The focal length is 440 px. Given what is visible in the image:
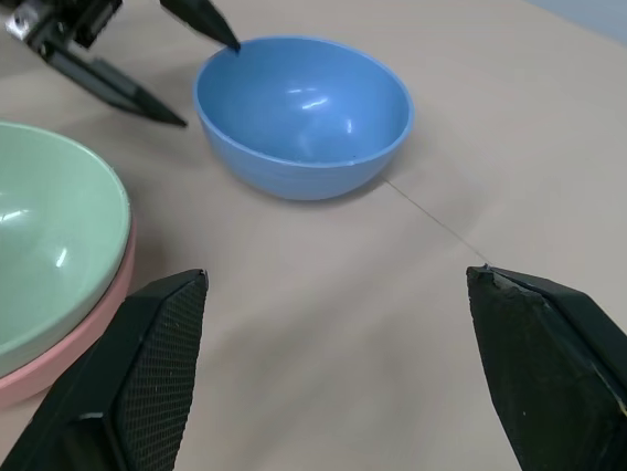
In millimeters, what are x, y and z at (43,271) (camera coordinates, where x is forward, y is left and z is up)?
(225, 144, -19)

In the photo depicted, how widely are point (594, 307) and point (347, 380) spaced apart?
16.1cm

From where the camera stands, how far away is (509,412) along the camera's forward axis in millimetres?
81

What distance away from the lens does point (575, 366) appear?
64 millimetres

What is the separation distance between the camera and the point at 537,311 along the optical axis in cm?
7.4

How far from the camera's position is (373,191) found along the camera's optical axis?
0.312 meters

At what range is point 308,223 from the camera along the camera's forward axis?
0.931 feet

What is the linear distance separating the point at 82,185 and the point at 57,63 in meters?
0.069

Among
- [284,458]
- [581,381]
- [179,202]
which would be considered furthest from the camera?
[179,202]

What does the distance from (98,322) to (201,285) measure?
0.097m

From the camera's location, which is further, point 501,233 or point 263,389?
point 501,233

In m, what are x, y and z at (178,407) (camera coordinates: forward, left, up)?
(0.078, 0.025, -0.031)

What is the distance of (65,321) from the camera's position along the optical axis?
152 mm

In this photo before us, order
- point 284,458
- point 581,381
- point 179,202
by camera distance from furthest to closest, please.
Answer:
point 179,202
point 284,458
point 581,381

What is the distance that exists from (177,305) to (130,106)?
0.623ft

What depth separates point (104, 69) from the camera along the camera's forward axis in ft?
0.748

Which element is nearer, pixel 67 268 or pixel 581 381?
pixel 581 381

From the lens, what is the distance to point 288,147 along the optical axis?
319mm

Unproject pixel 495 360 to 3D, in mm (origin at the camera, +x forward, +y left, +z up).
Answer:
(87, -36, -25)

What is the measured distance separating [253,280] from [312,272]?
1.42 inches

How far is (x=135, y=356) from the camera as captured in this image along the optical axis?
62 millimetres

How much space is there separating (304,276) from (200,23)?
16.0 cm
